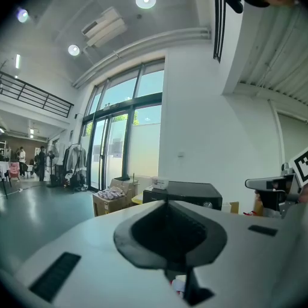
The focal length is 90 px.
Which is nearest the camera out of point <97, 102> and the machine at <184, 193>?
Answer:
the machine at <184, 193>
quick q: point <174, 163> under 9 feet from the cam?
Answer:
yes
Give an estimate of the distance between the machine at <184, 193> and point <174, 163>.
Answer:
2.9 feet
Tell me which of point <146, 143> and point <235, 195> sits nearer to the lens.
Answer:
point <235, 195>
